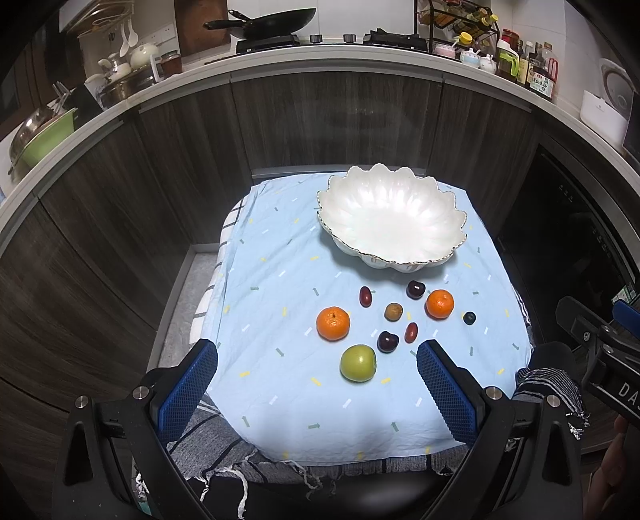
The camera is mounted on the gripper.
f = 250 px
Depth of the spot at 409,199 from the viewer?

Roughly 50.2 cm

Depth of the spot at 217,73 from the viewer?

Roughly 46.4 cm

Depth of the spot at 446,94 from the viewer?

Roughly 48.9 cm

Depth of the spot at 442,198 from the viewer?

Roughly 45.4 cm

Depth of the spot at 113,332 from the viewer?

Roughly 54.7 cm

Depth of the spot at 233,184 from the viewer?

Roughly 78.8 cm

